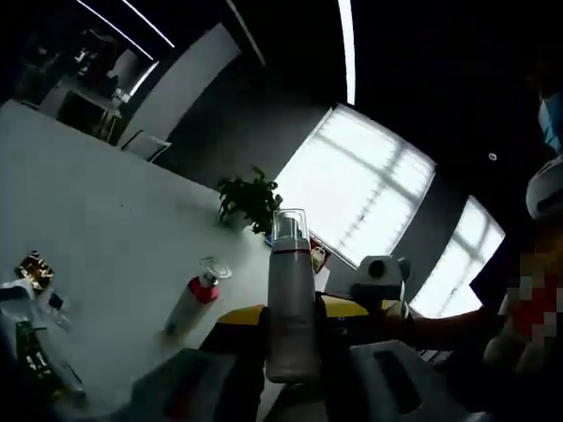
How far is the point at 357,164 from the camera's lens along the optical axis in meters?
2.485

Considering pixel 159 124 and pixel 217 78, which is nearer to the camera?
pixel 159 124

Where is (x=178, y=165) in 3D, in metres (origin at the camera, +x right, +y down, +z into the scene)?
(-1.807, -0.795, 3.082)

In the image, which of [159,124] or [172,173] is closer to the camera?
[172,173]

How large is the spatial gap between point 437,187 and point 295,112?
7.735 feet

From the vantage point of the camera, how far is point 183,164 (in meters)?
3.066

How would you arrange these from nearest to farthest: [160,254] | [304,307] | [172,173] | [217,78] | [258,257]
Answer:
[304,307] → [160,254] → [258,257] → [172,173] → [217,78]

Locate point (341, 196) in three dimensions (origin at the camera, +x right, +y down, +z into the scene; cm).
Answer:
(77.2, -18.8, 248.5)

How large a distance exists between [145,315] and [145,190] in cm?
56.7

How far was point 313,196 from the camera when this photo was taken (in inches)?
101.69

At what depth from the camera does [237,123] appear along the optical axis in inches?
115.84

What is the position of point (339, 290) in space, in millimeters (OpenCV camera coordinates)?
(698, 964, 2197)

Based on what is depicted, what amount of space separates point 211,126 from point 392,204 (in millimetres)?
3061

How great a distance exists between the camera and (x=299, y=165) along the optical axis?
270.4cm

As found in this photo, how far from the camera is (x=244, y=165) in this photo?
9.226 ft

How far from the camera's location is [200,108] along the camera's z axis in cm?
303.9

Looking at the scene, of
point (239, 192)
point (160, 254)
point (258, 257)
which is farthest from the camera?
point (239, 192)

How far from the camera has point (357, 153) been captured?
250.7 centimetres

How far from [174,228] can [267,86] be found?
10.498 feet

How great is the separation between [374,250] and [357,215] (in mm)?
511

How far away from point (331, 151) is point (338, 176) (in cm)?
38.7

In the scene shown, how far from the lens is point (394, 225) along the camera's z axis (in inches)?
87.53

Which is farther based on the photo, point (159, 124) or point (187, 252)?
point (159, 124)
